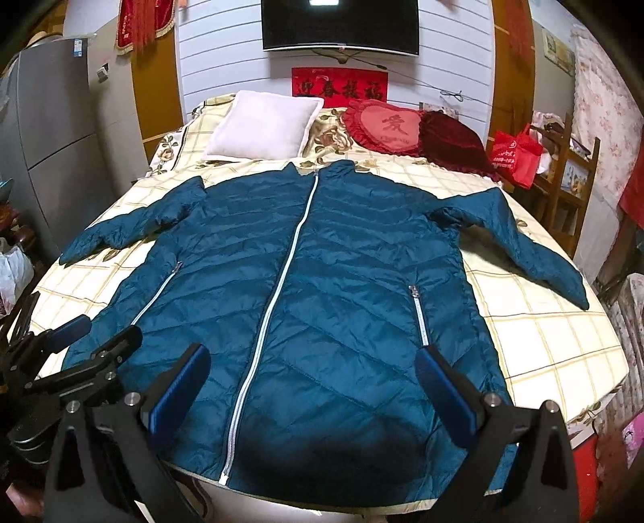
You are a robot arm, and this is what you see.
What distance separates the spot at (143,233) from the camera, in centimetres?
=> 43.4
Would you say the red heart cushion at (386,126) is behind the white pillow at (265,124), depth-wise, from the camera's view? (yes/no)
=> yes
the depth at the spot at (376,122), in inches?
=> 39.3
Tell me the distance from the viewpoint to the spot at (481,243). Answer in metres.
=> 0.417
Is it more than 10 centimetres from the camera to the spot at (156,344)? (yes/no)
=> yes
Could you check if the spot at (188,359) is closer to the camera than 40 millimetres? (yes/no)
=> no
